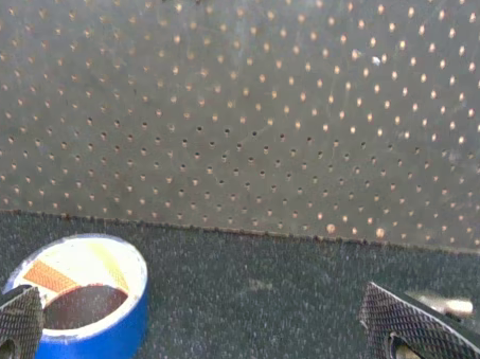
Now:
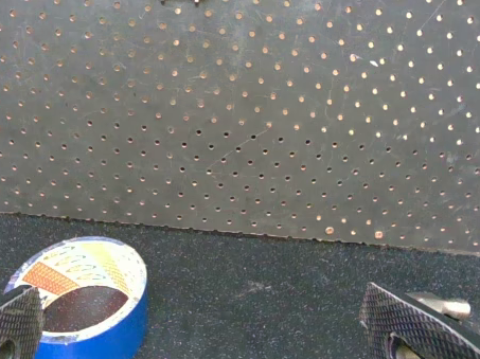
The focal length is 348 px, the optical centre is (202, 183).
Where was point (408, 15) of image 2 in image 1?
[411, 11]
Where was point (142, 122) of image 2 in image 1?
[143, 119]
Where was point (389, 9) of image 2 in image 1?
[391, 5]
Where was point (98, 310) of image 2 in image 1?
[98, 308]
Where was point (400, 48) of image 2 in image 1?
[402, 44]
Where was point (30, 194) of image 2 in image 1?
[30, 192]
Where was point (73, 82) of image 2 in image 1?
[73, 78]
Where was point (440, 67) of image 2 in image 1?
[442, 63]
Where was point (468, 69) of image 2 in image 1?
[471, 66]
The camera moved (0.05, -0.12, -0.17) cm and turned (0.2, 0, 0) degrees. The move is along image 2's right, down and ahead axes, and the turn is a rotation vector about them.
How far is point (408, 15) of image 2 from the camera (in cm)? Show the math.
Match in image 1: (411, 11)
Lens distortion: small
Without the rotation = (411, 11) rotated by (-0.2, 0, 0) degrees = (411, 13)
Shift in x = 411 - 408 = 3 px, too small to triangulate
Estimated depth: about 28.4 cm
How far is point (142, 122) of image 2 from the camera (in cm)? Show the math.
Match in image 1: (143, 119)
Lens distortion: small
Without the rotation = (143, 119) rotated by (-0.2, 0, 0) degrees = (143, 120)
Shift in y = 120 - 122 = -2 px, too small to triangulate
Estimated depth: about 32.4 cm
